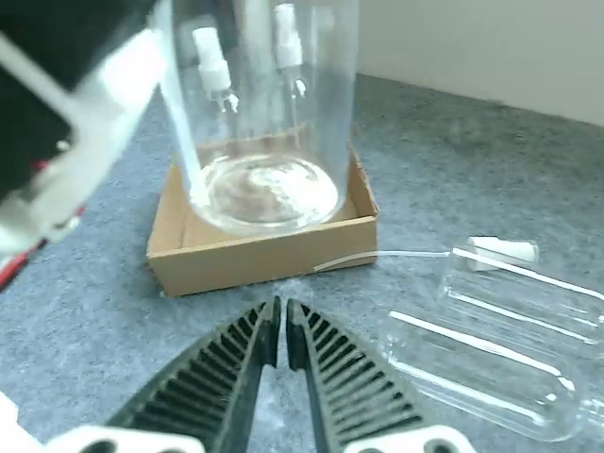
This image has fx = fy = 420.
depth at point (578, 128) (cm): 40.6
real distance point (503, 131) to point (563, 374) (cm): 26.6
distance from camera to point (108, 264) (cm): 33.4
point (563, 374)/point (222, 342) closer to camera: point (222, 342)
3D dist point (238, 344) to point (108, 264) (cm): 27.1
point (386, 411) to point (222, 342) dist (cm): 4.3
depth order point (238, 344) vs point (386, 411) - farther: point (238, 344)
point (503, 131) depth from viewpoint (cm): 41.9
